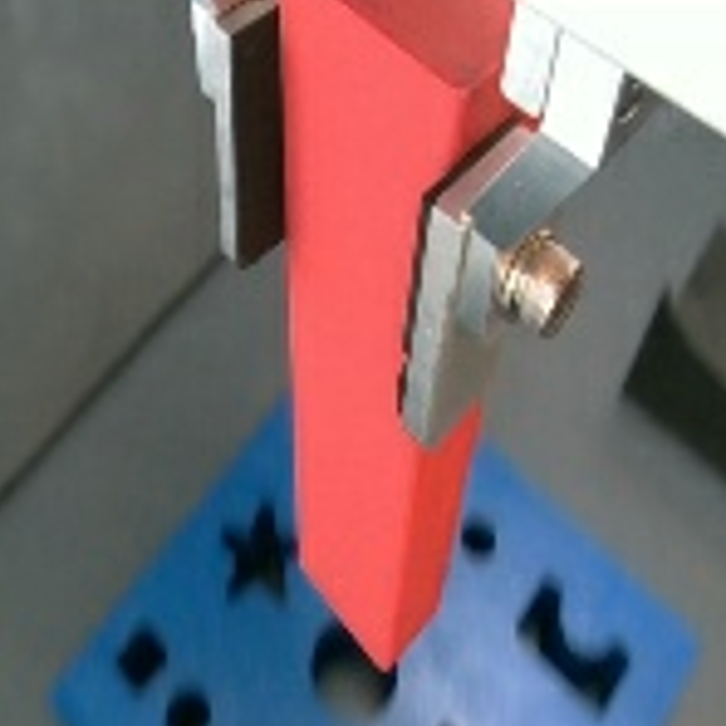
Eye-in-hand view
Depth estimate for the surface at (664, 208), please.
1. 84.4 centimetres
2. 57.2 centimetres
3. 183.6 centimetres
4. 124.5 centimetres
2. 57.2 centimetres
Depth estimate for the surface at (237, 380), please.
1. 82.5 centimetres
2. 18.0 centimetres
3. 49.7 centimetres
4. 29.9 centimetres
3. 49.7 centimetres
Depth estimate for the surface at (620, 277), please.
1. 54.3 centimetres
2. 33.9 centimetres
1. 54.3 centimetres
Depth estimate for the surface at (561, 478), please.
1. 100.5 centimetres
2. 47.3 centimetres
2. 47.3 centimetres
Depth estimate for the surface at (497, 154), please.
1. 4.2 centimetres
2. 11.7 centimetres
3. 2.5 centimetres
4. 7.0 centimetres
2. 11.7 centimetres
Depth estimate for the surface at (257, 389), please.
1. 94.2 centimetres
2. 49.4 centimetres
2. 49.4 centimetres
